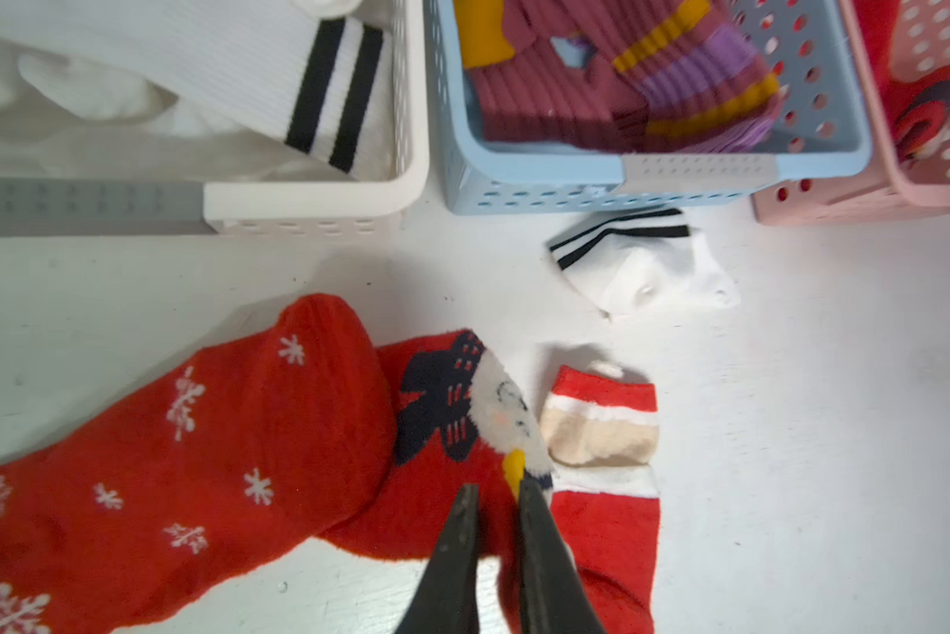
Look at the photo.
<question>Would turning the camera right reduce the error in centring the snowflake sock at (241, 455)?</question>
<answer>no</answer>
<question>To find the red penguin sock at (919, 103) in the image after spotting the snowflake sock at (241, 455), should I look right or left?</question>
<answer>right</answer>
